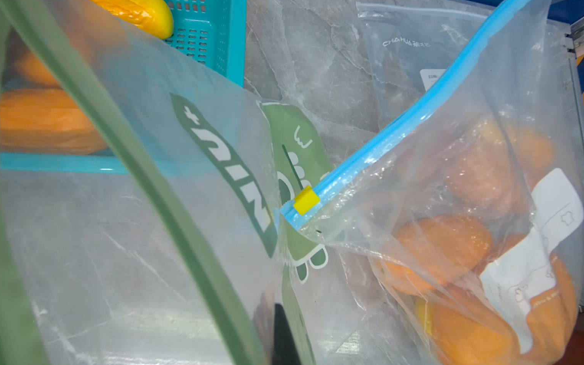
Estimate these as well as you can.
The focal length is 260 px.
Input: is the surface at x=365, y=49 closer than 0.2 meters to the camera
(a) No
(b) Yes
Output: a
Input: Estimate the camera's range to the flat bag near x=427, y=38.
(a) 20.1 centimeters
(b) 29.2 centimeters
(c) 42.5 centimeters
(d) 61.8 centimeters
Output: c
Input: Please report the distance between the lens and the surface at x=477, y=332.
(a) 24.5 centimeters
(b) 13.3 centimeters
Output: a
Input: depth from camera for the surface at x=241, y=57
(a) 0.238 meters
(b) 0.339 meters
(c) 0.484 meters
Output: a
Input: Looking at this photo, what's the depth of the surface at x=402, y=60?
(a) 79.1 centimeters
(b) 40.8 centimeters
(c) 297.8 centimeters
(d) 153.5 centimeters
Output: b
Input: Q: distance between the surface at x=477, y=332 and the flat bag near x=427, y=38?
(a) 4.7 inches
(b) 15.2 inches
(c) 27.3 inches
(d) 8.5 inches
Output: b
